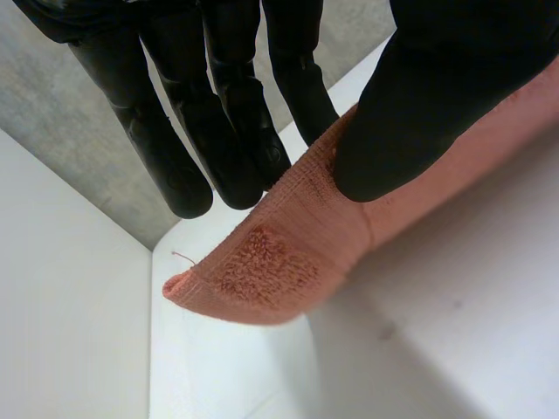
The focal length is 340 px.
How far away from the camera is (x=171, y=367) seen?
41.0 centimetres

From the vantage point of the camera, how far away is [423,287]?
0.264 metres

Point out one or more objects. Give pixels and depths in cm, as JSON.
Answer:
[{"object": "white wall", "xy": [71, 305], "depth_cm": 43.1}]

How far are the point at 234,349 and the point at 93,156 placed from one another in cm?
51.9

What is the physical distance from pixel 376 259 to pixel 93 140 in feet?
1.974

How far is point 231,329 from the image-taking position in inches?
15.07

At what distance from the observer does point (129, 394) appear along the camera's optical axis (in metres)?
0.394

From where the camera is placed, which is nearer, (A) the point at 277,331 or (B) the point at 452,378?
(B) the point at 452,378

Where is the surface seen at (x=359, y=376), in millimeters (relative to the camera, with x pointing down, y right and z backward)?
(121, 58, -251)

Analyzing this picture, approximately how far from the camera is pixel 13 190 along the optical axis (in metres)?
0.511

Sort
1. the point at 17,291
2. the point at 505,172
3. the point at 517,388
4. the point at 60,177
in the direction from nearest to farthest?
the point at 517,388 → the point at 505,172 → the point at 17,291 → the point at 60,177

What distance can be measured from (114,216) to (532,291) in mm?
725

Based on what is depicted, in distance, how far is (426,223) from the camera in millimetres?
304

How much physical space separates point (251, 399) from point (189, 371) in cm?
11.2

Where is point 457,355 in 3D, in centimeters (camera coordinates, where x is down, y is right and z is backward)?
(9.3, 11.4, -22.0)

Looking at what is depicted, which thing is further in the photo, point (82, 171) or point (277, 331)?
point (82, 171)

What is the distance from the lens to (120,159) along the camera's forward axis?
69.2 centimetres

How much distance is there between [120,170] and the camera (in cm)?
70.0
